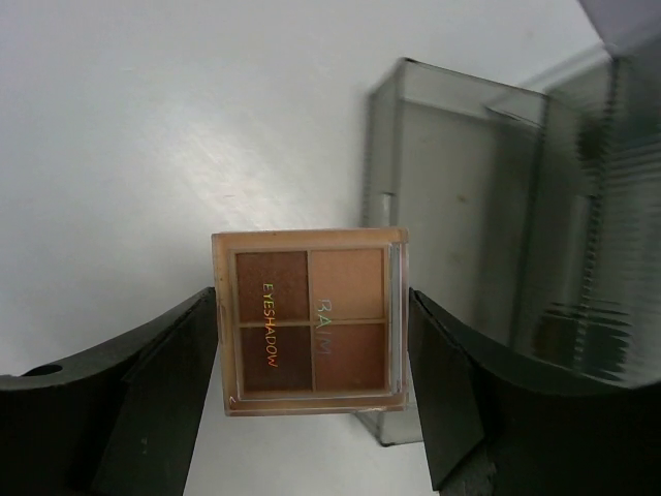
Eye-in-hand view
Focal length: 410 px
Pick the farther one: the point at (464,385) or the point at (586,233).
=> The point at (586,233).
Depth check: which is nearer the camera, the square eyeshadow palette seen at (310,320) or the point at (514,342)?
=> The square eyeshadow palette seen at (310,320).
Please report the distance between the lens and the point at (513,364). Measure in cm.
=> About 8.2cm.
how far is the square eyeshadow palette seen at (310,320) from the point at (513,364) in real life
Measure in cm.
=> About 7.1cm.
